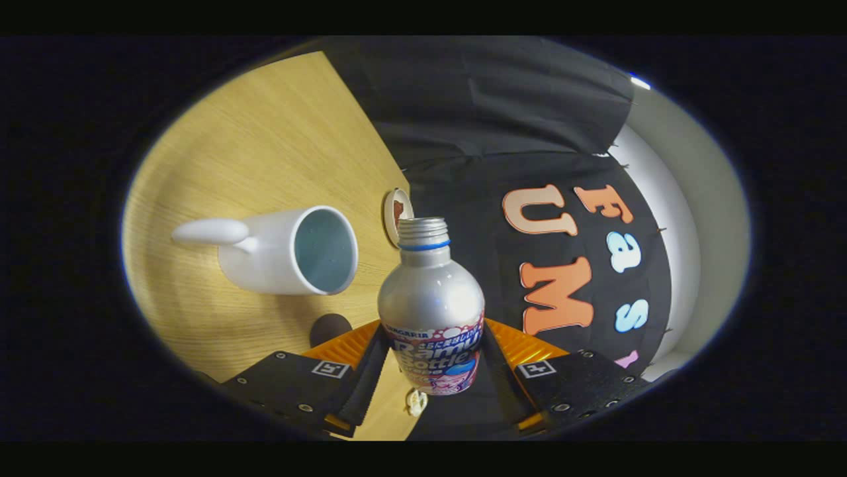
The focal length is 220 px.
- Planning a pinch grasp on the silver bottle: how wide is it in centimeters? No need to be exact.
= 6
- Who's closer to the camera, the dark round coaster or the silver bottle?
= silver bottle
- How far off is the dark round coaster located at x=331, y=326 from the silver bottle located at x=431, y=302 in centimeters? No need to be exact.
= 21
